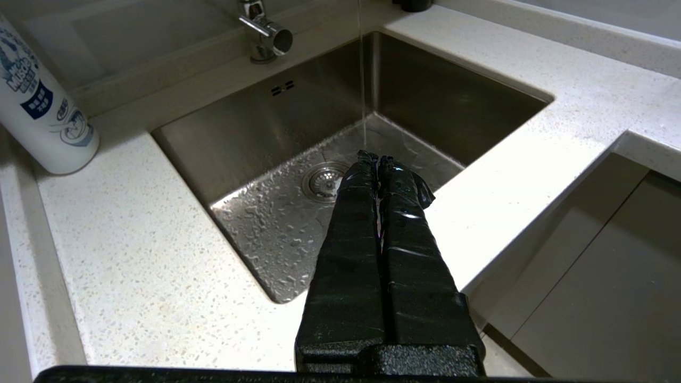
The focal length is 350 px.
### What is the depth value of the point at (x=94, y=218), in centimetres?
Around 41.6 centimetres.

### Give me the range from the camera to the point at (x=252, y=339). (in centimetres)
Maybe 30.6 centimetres.

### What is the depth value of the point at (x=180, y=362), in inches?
11.7 inches, roughly.

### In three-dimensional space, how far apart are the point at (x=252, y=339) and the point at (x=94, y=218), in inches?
Roughly 10.5 inches in a straight line.

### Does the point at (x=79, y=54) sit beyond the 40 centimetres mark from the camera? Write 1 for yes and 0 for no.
1

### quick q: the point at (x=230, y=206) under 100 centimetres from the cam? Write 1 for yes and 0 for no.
1

